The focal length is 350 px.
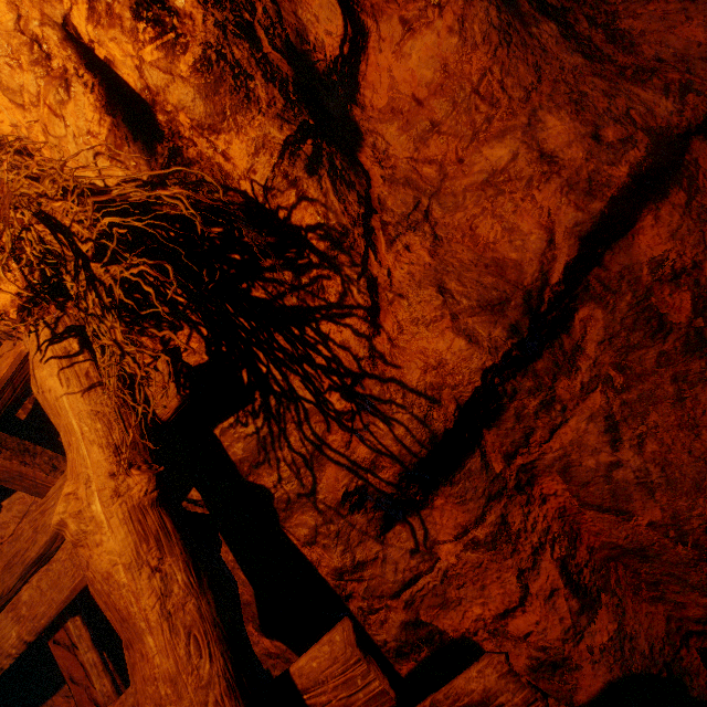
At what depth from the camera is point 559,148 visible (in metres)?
1.33

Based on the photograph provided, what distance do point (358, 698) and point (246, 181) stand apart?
1.88 m

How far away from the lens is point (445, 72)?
1386 millimetres

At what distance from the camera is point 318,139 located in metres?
1.42

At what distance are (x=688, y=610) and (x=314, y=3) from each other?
9.20 ft

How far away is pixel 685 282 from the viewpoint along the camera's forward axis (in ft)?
3.97

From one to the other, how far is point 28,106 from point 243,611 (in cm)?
247

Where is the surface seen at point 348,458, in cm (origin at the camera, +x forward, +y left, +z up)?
(162, 2, -48)

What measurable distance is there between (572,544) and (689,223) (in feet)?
4.05

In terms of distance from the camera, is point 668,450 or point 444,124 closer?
point 668,450

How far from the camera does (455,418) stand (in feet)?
4.61

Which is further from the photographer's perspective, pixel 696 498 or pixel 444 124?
pixel 444 124

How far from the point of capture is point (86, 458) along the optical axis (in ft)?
4.38

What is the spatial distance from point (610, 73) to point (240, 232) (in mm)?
1604

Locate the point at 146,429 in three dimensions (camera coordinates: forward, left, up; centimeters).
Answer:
(147, 86, -32)

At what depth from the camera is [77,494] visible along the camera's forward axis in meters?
1.26

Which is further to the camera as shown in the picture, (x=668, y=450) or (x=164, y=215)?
(x=164, y=215)

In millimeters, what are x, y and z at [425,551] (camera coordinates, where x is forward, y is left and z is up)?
(1496, -306, -839)

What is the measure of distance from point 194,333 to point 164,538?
1.00 m

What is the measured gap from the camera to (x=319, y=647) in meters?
1.14

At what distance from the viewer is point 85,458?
133 centimetres
